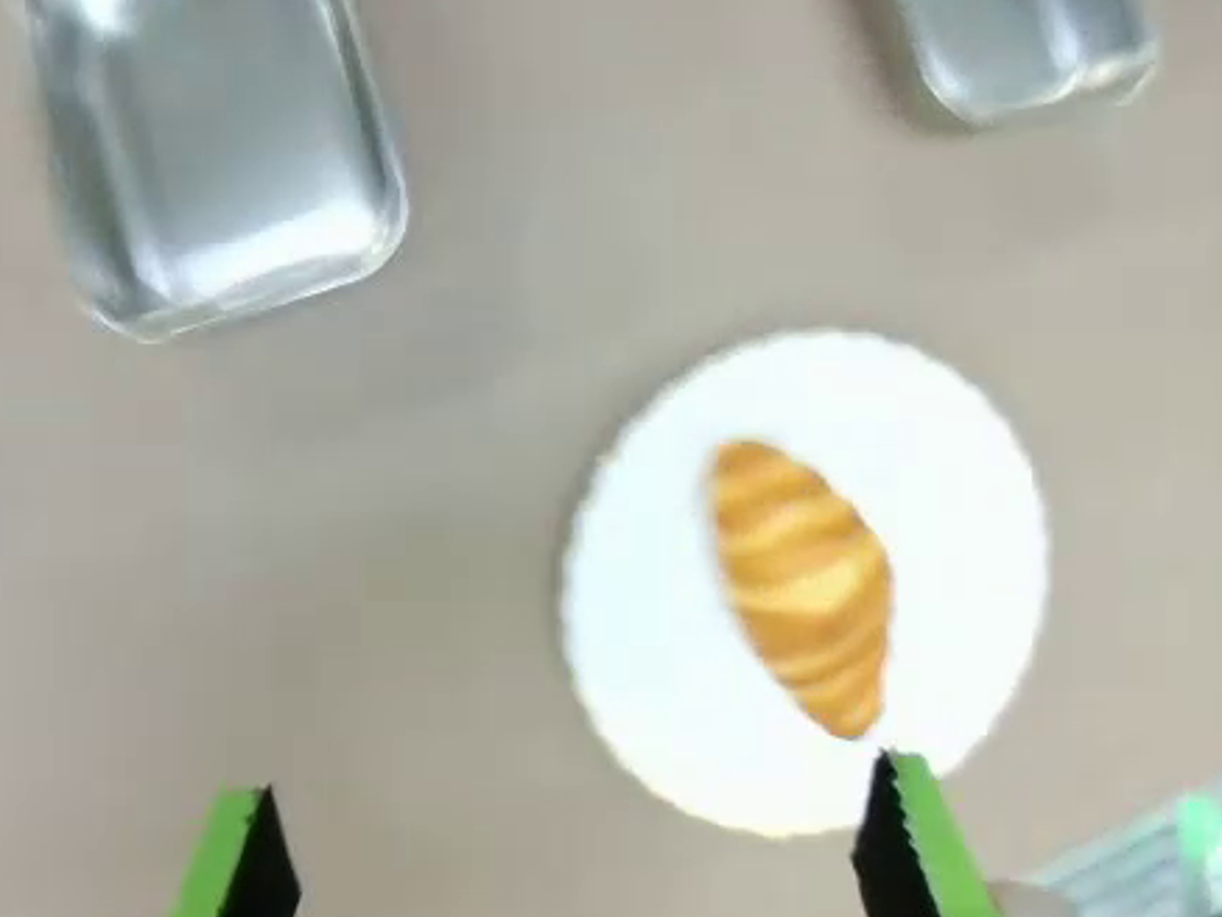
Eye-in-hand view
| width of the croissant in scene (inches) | 2.6 |
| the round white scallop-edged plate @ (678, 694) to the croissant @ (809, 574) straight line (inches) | 3.2 |
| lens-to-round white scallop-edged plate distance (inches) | 17.0 |
